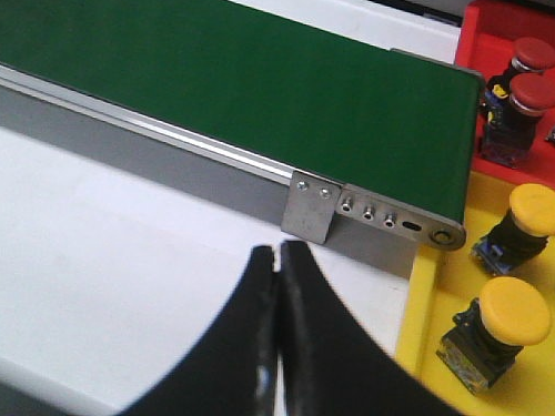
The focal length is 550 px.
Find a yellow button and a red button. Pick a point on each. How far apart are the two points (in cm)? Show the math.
Yellow button: at (516, 316), depth ≈ 28.9 cm
Red button: at (536, 54), depth ≈ 44.7 cm
Offset across the image ≈ 18.2 cm
Depth offset = 44.7 − 28.9 = 15.8 cm
Total distance = √(offset across the image² + depth offset²) = √(18.2² + 15.8²) = 24.1 cm
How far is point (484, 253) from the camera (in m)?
0.383
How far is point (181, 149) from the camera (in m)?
0.375
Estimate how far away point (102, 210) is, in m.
0.396
